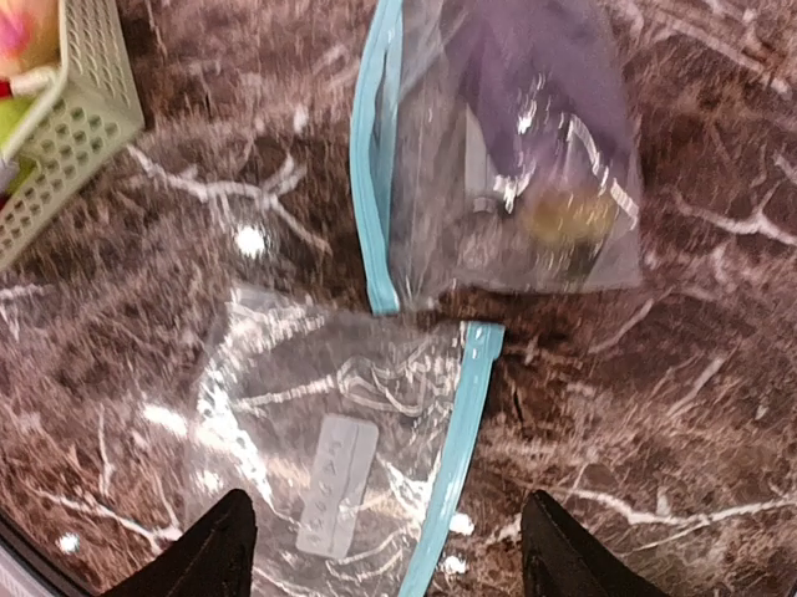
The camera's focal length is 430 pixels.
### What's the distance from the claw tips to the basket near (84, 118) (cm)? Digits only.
25.4

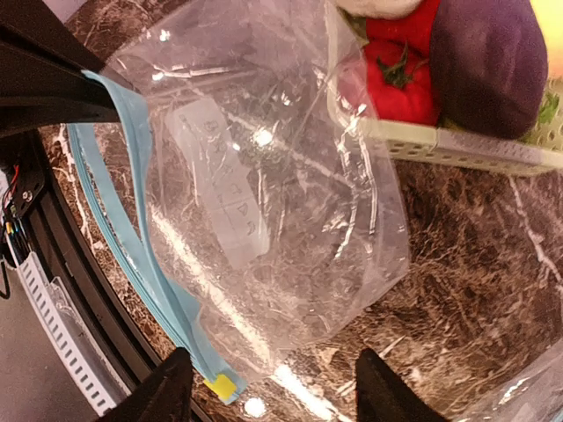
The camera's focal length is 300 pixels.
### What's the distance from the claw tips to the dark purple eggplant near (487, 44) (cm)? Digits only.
16.8

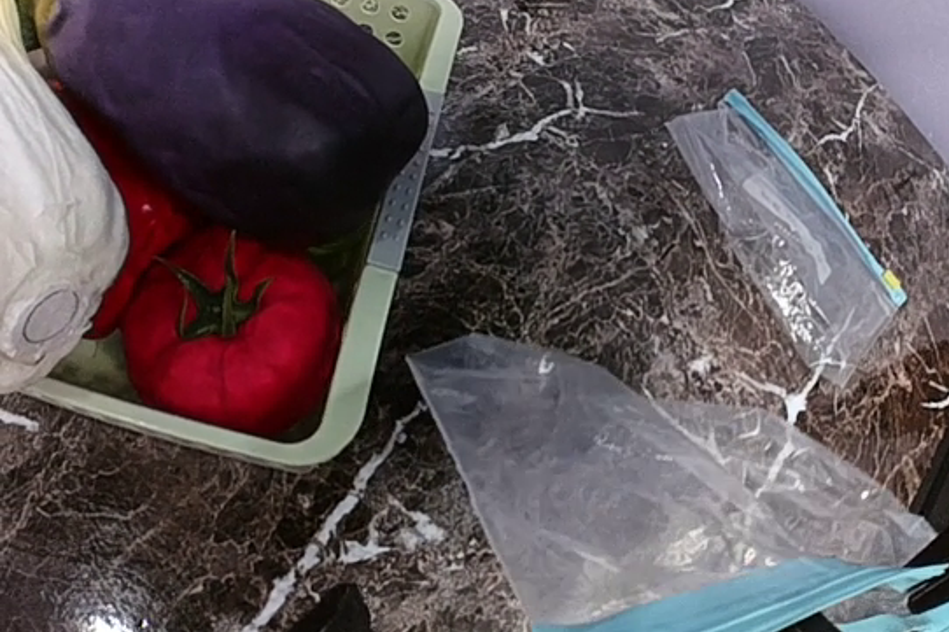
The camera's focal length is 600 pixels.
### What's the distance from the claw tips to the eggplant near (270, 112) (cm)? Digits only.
13.1

